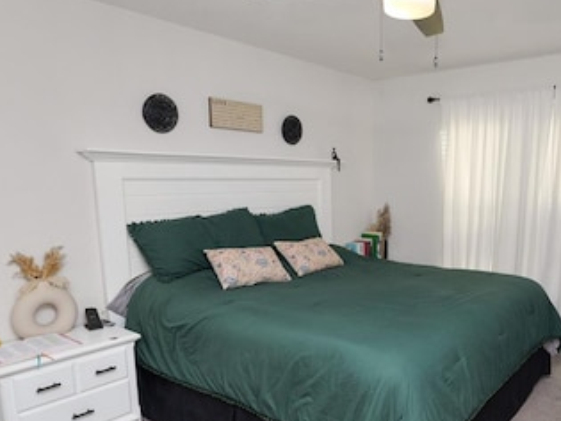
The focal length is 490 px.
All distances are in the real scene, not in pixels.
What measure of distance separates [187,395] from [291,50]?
2640 millimetres

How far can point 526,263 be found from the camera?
372 centimetres

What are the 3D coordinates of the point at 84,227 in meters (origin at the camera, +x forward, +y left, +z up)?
(3.16, 1.09, -0.12)

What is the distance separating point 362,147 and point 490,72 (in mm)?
1401

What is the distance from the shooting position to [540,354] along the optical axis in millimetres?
2961

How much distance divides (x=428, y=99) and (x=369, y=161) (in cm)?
87

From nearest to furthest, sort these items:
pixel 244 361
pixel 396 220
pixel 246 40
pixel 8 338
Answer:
pixel 244 361 → pixel 8 338 → pixel 246 40 → pixel 396 220

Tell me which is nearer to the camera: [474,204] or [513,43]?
[513,43]

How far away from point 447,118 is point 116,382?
3.26 meters

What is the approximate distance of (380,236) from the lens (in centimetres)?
456

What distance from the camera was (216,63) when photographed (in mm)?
3749

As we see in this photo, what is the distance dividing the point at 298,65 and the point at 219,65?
78 cm

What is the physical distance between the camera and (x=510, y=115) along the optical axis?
379cm

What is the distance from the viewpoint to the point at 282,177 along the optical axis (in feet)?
13.5

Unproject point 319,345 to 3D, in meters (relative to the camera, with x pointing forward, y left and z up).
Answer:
(2.07, -0.18, -0.58)

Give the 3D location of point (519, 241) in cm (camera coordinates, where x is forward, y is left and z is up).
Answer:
(375, -198, -25)

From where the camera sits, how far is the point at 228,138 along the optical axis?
385 cm

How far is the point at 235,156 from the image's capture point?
3.81 meters

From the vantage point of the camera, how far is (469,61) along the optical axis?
3931 millimetres

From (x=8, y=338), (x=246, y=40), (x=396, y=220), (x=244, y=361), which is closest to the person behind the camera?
(x=244, y=361)

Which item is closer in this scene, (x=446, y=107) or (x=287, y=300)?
(x=287, y=300)

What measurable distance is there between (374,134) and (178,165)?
218 centimetres

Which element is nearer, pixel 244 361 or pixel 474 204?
pixel 244 361
